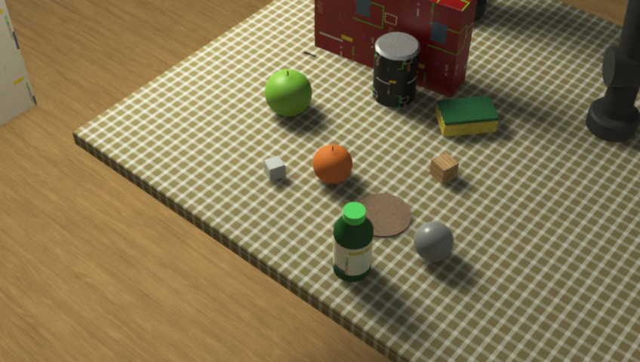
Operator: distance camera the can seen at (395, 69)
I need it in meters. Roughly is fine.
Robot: Somewhere near 1.4 m.
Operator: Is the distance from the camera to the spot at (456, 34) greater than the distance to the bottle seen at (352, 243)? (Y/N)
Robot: Y
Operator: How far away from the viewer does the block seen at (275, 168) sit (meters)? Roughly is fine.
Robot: 1.3 m from the camera.
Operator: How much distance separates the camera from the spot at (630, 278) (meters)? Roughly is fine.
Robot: Around 1.2 m.
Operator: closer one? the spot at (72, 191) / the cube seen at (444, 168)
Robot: The nearer one is the cube seen at (444, 168).
